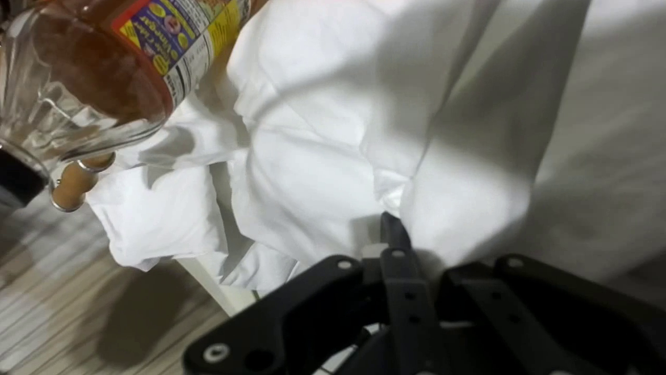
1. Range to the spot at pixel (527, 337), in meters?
approx. 0.081 meters
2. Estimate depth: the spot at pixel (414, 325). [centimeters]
approx. 8.7 centimeters
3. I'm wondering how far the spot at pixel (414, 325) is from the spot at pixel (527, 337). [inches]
approx. 0.9 inches
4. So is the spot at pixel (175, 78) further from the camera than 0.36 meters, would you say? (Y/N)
N
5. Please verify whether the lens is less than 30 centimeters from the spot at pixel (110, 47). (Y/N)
Y
